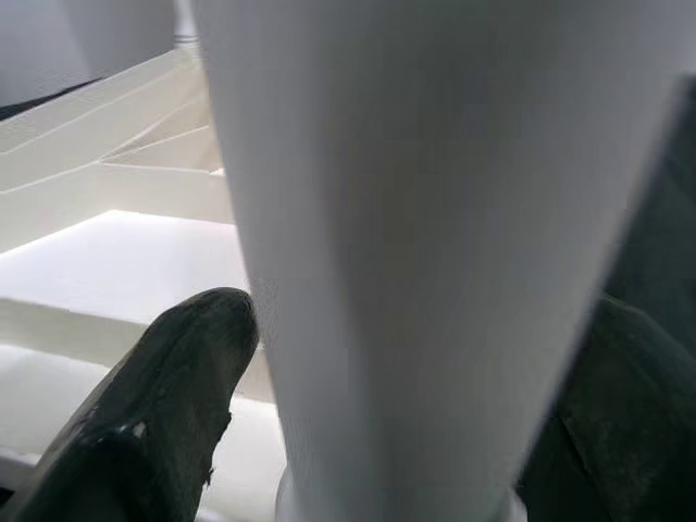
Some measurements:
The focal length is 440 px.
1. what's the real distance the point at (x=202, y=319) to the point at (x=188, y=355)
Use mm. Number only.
9
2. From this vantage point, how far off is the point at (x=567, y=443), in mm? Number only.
77
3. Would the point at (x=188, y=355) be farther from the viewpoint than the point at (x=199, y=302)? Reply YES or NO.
NO
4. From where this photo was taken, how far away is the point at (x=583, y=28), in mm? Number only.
69
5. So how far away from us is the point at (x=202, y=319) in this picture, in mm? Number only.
75
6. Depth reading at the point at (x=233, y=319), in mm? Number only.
81
